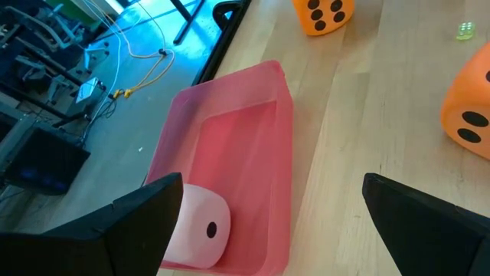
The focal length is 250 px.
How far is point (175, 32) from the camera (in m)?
2.834
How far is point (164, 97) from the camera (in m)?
2.241
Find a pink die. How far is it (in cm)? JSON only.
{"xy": [201, 232], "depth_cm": 25.8}
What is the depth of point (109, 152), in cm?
223.1
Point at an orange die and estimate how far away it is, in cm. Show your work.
Location: (324, 14)
Endpoints: (298, 17), (350, 17)
Size in the image = 350 − 298 = 52 px
Real size ≈ 8.2 cm
Distance from the camera = focal length × real size ÷ size in the image = 250 × 8.2 ÷ 52 = 39.4 cm
